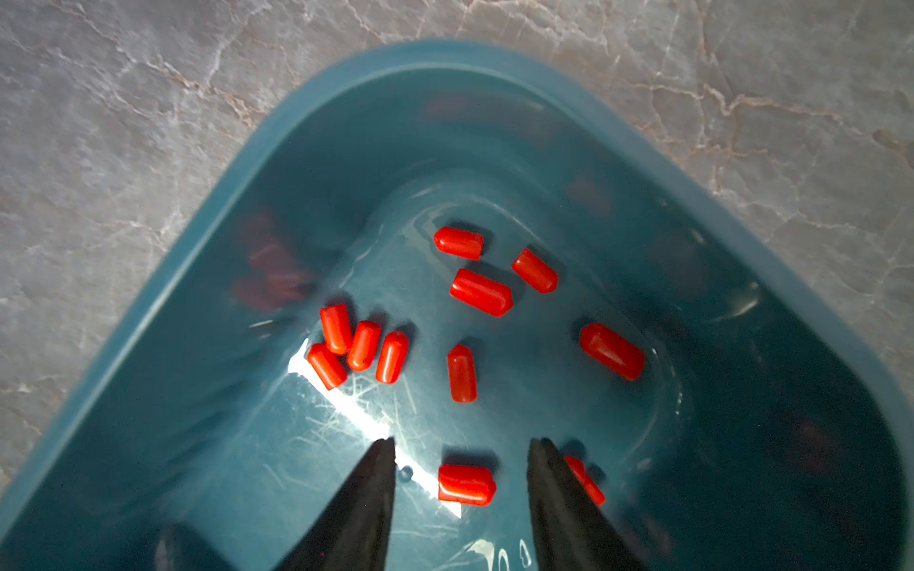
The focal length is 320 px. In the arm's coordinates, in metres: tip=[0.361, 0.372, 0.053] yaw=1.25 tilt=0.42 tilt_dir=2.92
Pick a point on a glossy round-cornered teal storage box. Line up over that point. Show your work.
Glossy round-cornered teal storage box: at (138, 478)
Where the gripper would land: (463, 408)
Gap right in the picture ≈ -0.108 m
Gap up in the picture ≈ -0.014 m
Picture right, in the arm's axes = (cos(yaw), sin(yaw)) = (cos(1.25), sin(1.25)) = (0.315, 0.949)
Picture up, in the arm's axes = (-sin(yaw), cos(yaw)) = (-0.949, 0.315)
Move = gap right * picture right + gap up * picture up = -0.108 * (0.315, 0.949) + (-0.014) * (-0.949, 0.315) = (-0.021, -0.107) m
Target = tip + move = (0.361, 0.372) + (-0.021, -0.107) = (0.340, 0.265) m
Distance to move = sqrt((-0.021)^2 + (-0.107)^2) = 0.109 m
Lined up before moving (within 0.02 m)? 0.109 >= 0.02, so no
